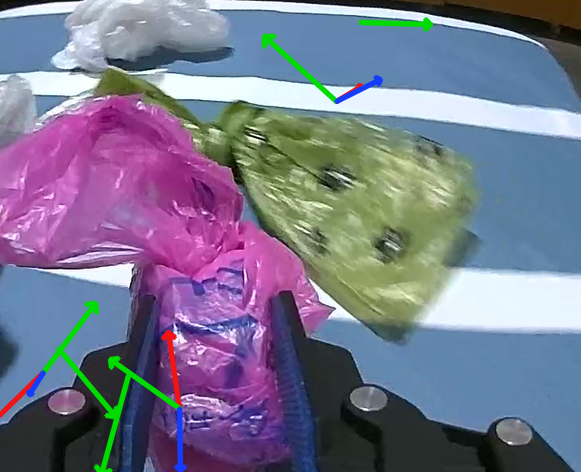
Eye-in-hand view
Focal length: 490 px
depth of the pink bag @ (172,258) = 11.4cm
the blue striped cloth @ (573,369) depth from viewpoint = 16.3cm
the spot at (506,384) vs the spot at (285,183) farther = the spot at (285,183)
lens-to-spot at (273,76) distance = 29.1cm
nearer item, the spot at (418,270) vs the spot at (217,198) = the spot at (217,198)
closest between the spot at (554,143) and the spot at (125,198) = the spot at (125,198)
